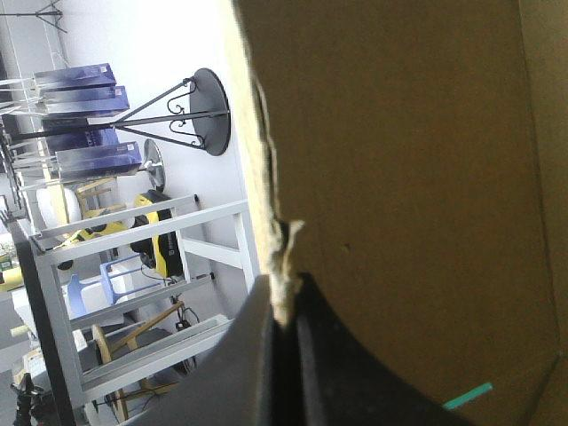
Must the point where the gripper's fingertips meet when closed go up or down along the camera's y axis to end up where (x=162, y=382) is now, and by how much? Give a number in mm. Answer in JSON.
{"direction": "down", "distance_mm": 1410}

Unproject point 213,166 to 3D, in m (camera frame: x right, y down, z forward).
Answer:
(-0.423, -0.157, 2.767)

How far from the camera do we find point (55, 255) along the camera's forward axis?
1.674 m

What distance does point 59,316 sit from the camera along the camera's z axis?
5.423 ft

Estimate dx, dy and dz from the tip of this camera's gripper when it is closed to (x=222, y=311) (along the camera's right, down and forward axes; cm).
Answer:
(-39.2, 77.6, 283.8)

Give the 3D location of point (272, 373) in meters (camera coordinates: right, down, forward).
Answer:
(-0.001, 0.031, 0.075)

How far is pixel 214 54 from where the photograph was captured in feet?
7.945

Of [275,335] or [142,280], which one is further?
[142,280]

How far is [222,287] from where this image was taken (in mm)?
2883

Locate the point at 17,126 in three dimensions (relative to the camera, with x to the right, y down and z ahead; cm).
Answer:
(-159.4, -39.3, 268.8)

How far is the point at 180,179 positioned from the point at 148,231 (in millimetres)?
1378

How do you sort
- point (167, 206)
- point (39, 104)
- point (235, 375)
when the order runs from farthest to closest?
1. point (167, 206)
2. point (39, 104)
3. point (235, 375)

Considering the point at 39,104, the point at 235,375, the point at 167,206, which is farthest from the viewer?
the point at 167,206

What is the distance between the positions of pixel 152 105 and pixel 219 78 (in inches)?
37.18

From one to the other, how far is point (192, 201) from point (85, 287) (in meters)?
1.226

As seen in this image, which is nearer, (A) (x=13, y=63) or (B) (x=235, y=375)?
(B) (x=235, y=375)

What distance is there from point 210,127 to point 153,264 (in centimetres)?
134.6

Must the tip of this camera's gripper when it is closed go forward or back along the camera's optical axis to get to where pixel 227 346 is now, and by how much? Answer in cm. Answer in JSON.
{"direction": "back", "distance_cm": 3.8}

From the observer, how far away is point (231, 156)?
254.6cm

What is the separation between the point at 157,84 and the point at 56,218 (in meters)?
1.292

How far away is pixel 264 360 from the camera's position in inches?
3.00

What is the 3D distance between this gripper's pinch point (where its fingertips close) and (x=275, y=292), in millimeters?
22

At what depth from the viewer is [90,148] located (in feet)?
8.093

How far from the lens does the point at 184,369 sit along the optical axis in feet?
11.283

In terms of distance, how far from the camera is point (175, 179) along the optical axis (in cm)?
333.3

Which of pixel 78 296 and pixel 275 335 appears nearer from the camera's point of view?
pixel 275 335

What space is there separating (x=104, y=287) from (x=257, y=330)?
383.3 centimetres
